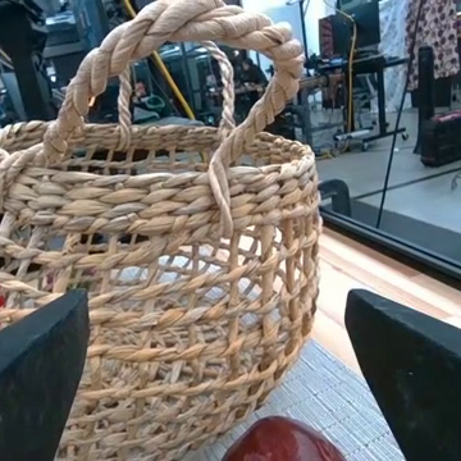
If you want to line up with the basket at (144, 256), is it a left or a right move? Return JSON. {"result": "left"}
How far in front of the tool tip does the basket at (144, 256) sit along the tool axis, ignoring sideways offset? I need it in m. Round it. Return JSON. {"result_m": 0.06}
